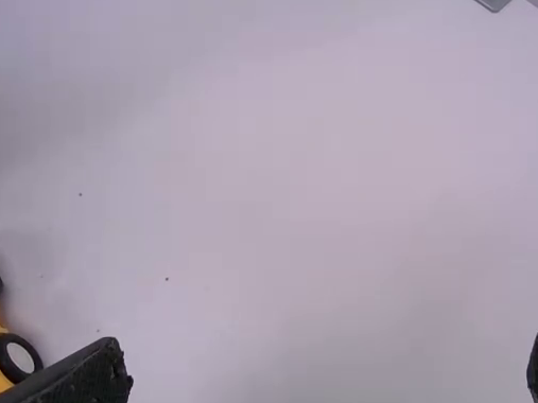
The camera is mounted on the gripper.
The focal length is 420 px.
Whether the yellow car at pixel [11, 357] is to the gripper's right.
Nope.
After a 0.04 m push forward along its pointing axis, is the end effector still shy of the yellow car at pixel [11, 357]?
Yep.
